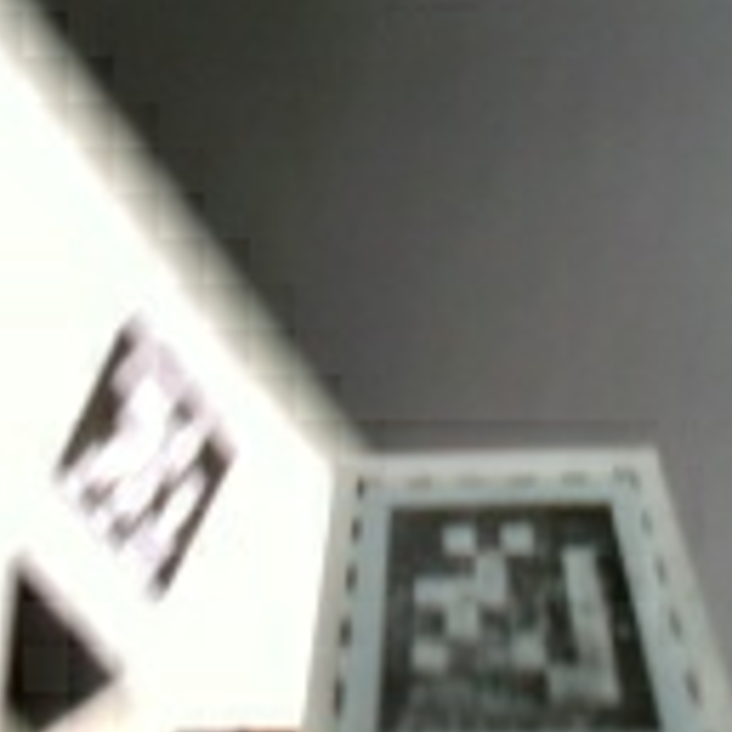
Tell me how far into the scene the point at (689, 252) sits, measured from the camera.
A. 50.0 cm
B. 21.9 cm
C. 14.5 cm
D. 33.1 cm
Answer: B
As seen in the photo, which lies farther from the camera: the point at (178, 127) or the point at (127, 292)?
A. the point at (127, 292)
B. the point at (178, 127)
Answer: B
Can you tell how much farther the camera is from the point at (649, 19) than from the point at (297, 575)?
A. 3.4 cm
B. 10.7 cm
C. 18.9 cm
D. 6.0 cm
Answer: D
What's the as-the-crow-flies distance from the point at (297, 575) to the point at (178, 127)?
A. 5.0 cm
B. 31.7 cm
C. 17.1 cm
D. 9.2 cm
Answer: D
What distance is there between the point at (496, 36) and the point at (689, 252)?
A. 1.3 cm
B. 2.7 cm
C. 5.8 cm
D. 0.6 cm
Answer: C
